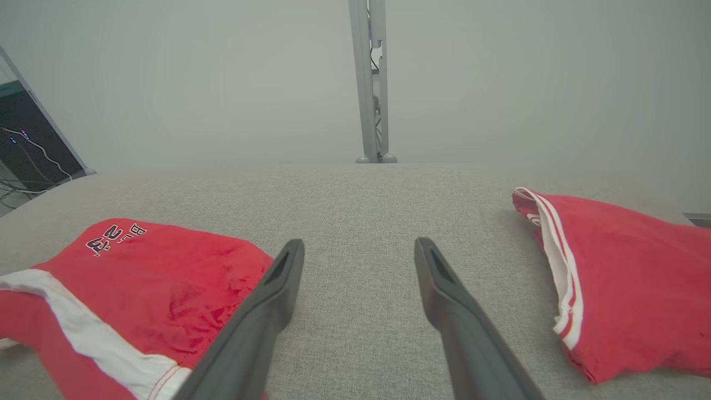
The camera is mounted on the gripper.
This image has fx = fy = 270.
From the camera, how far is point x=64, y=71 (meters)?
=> approximately 0.70 meters
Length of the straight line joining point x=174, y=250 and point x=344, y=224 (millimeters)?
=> approximately 169 millimeters
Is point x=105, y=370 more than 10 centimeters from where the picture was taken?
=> yep
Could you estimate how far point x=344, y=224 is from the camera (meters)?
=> approximately 0.31 meters
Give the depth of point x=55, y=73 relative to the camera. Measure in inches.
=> approximately 28 inches
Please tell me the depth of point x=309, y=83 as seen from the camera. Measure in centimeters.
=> approximately 64 centimeters
